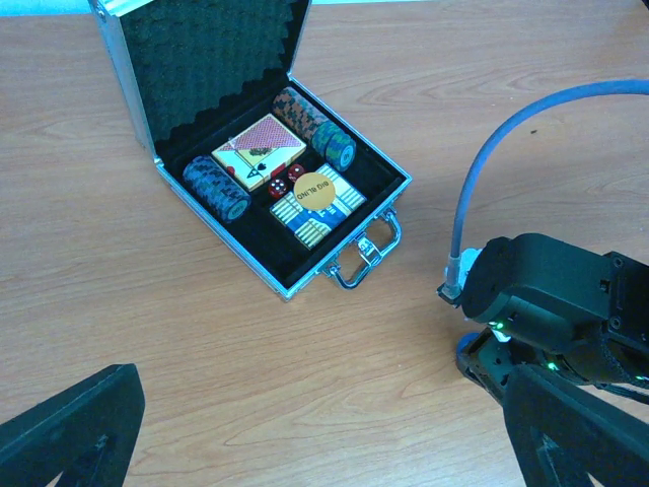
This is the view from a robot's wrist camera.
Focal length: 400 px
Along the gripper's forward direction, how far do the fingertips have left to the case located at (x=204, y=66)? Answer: 34.0 cm.
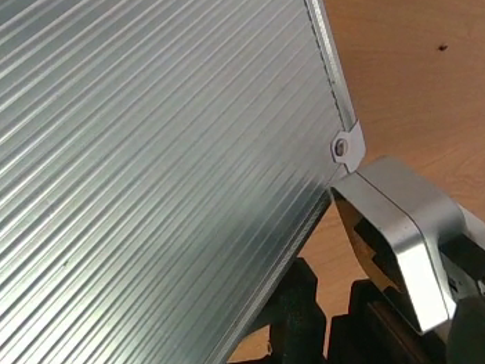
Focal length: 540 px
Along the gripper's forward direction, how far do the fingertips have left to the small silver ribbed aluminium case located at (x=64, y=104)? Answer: 2.5 cm.
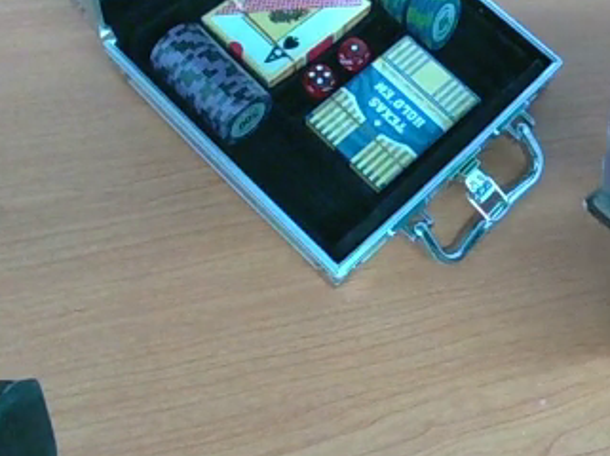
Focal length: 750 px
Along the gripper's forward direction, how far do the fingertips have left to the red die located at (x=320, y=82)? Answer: 37.1 cm.
